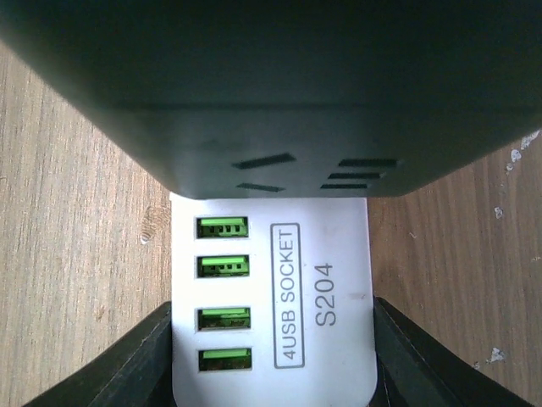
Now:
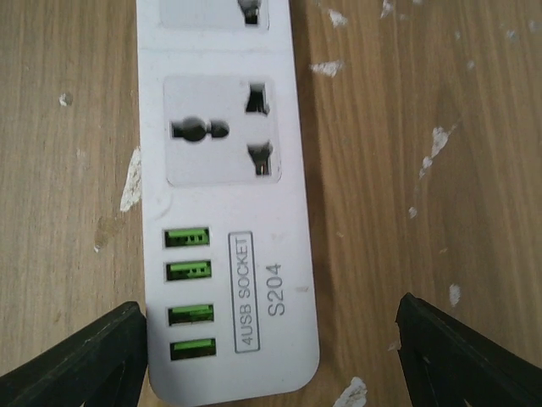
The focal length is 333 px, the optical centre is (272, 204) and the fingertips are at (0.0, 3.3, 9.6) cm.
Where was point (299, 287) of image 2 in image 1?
[354, 293]
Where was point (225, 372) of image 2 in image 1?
[262, 390]
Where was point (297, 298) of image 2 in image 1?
[351, 307]
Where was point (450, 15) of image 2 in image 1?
out of view
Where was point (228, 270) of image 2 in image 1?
[269, 268]
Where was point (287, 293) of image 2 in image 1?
[339, 300]
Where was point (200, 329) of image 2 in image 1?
[234, 336]
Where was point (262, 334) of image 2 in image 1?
[308, 347]
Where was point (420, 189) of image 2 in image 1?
[507, 185]
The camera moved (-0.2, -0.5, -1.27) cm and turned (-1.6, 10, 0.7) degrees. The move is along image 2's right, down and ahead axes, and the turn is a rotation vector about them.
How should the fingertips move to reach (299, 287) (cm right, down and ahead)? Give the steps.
Match in image 1: (354, 293)
Lens distortion: small
Corrected for the turn = (354, 293) rotated by (1.6, -10, -0.7) degrees = (295, 280)
Shift in y = 280 - 287 = -7 px, too small to triangulate
Depth by eye ≈ 10.0 cm
Right of the camera = (x - centre x) × depth / focal length = (299 - 272) × 10.0 / 333 = 0.8 cm
Down from the camera = (y - centre y) × depth / focal length = (287 - 204) × 10.0 / 333 = 2.5 cm
Offset = (right, down, depth) - fingertips = (0.8, 2.5, 10.0) - (0.0, 3.3, 9.6) = (0.8, -0.8, 0.4) cm
Between the fingers? maybe
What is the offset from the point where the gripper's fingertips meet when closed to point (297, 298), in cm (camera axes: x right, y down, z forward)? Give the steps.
Match in image 1: (351, 307)
Lens distortion: small
Corrected for the turn = (351, 307) rotated by (1.6, -10, -0.7) degrees = (292, 294)
Shift in x = 292 - 297 = -5 px, too small to triangulate
Depth by eye ≈ 9.9 cm
Right of the camera = (x - centre x) × depth / focal length = (297 - 272) × 9.9 / 333 = 0.7 cm
Down from the camera = (y - centre y) × depth / focal length = (298 - 204) × 9.9 / 333 = 2.8 cm
Offset = (right, down, depth) - fingertips = (0.7, 2.8, 9.9) - (0.0, 3.3, 9.6) = (0.7, -0.5, 0.3) cm
Between the fingers? maybe
